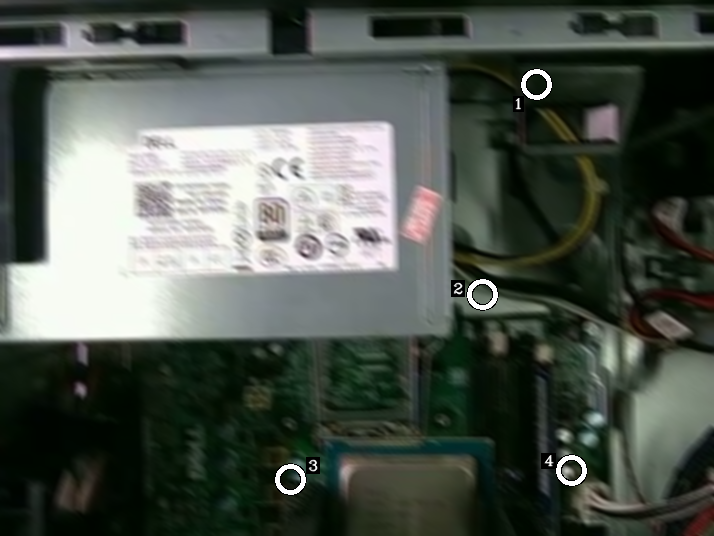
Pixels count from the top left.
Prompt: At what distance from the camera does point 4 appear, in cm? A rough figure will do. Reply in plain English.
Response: Roughly 33 cm from the viewpoint.

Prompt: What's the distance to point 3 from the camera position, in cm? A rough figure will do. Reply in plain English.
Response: 34 cm from the camera.

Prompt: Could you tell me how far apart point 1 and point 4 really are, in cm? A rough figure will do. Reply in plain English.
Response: Close to 21 cm.

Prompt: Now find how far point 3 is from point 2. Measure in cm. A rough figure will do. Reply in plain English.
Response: Around 13 cm, point to point.

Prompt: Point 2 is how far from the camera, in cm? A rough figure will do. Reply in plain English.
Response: I'd say 35 cm.

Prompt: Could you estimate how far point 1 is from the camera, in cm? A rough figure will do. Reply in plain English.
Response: Roughly 20 cm.

